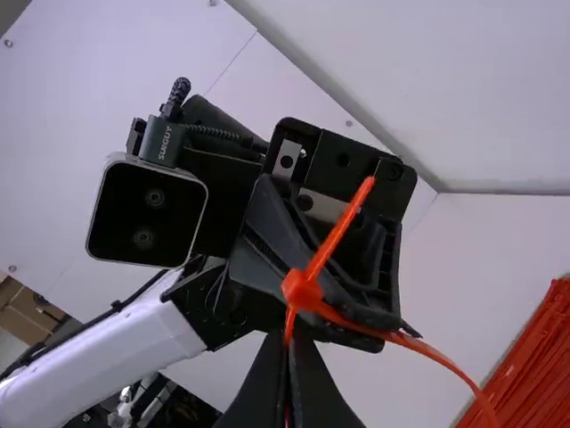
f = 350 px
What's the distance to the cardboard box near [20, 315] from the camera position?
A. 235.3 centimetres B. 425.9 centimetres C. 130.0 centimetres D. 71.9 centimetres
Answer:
A
